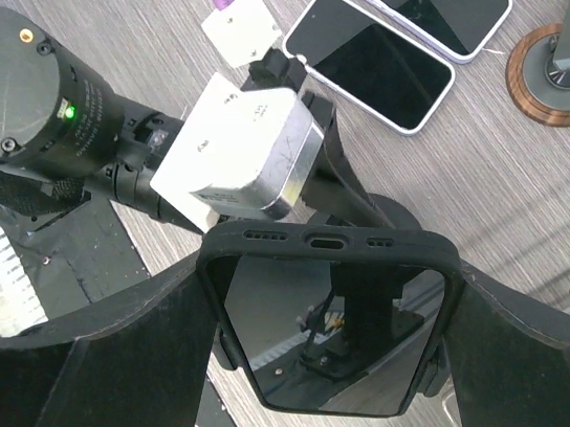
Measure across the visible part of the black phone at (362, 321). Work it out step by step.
True size ~ 6.9 cm
Edge pixels: (218, 313), (445, 327)
Apparent size = sqrt((445 - 218)**2 + (327 - 313)**2) = 227 px
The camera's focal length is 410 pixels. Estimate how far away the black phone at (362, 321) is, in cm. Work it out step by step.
Distance = focal length * true size / apparent size = 410 * 6.9 / 227 = 12.5 cm
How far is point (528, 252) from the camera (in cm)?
34.9
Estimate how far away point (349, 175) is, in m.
0.25
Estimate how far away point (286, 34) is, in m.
0.39
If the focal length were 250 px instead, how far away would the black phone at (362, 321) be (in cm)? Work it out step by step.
Distance = focal length * true size / apparent size = 250 * 6.9 / 227 = 7.6 cm
